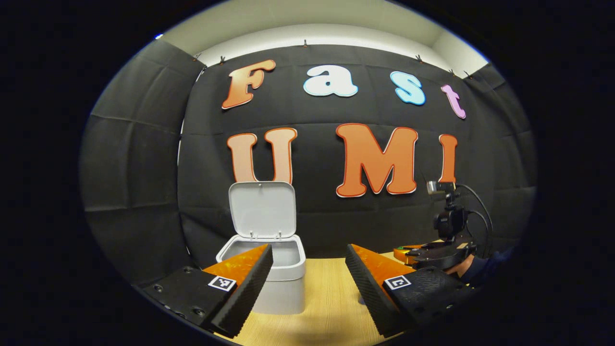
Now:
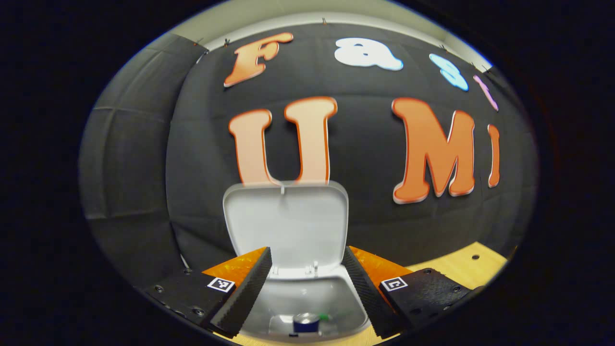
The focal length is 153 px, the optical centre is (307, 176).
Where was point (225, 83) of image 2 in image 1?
[222, 106]
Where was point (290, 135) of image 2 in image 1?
[268, 151]
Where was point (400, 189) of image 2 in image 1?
[341, 188]
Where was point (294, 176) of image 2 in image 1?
[270, 178]
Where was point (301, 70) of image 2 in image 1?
[278, 101]
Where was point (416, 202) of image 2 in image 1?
[355, 197]
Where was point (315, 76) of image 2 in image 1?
[287, 106]
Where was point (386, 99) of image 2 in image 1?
[334, 124]
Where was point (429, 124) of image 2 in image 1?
[367, 141]
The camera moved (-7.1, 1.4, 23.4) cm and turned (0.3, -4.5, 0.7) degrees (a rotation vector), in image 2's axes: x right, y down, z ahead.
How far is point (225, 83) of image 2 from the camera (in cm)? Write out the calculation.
Match in image 1: (222, 106)
Lens distortion: too large to triangulate
Depth by eye ≈ 44.9 cm
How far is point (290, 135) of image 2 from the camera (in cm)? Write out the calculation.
Match in image 1: (268, 151)
Lens distortion: too large to triangulate
Depth by eye ≈ 41.0 cm
